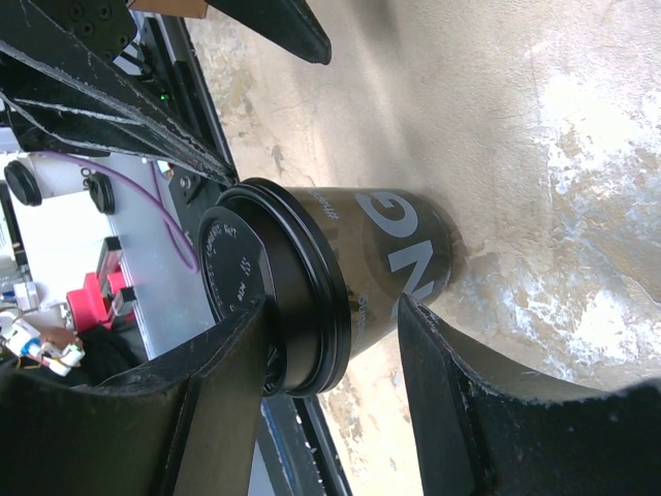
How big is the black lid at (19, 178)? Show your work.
Real size ~ 8.3 cm
Edges: (11, 161), (33, 204)
Size in the image = sqrt((33 - 11)**2 + (204 - 161)**2) = 48 px
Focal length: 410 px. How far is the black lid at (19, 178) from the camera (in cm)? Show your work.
Distance = focal length * real size / size in the image = 410 * 8.3 / 48 = 70.9 cm
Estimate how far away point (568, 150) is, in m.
0.154
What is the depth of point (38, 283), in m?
1.889
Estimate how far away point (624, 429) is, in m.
0.037
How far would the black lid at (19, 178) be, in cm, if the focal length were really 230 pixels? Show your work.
Distance = focal length * real size / size in the image = 230 * 8.3 / 48 = 39.8 cm
